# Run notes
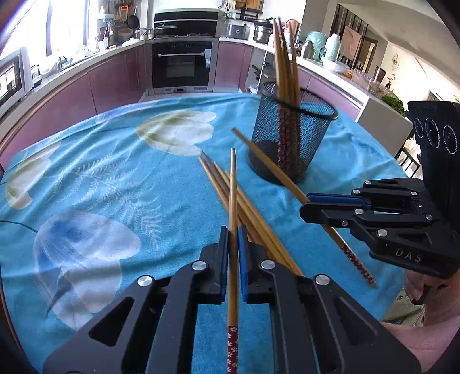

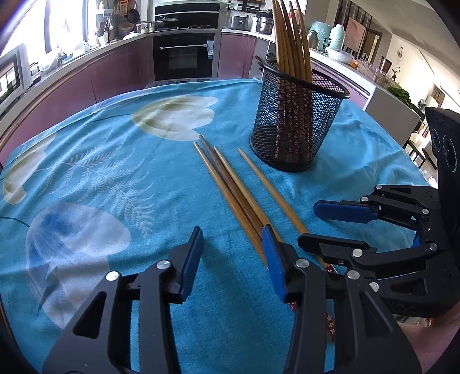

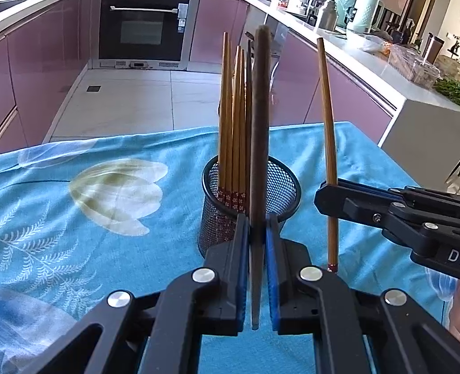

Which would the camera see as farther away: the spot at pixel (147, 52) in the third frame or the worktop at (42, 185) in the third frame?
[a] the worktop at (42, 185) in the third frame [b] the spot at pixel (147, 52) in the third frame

b

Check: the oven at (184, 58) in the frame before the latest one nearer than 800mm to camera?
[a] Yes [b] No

b

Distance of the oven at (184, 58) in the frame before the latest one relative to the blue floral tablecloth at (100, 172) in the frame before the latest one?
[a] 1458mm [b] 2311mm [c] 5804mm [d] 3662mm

b

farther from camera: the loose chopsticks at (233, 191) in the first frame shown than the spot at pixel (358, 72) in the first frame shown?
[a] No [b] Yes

a

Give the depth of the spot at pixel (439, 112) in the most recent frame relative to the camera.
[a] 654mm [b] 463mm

a

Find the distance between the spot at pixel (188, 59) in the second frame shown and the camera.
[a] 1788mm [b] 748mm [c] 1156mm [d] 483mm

a

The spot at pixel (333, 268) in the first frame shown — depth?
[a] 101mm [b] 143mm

b

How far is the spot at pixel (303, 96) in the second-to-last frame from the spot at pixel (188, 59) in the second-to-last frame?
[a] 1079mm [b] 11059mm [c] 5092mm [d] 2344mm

d

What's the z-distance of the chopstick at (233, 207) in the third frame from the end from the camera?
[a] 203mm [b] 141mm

b

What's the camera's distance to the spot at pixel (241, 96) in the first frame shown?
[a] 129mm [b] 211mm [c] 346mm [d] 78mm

c

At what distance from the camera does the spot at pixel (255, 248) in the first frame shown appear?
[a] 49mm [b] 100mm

b

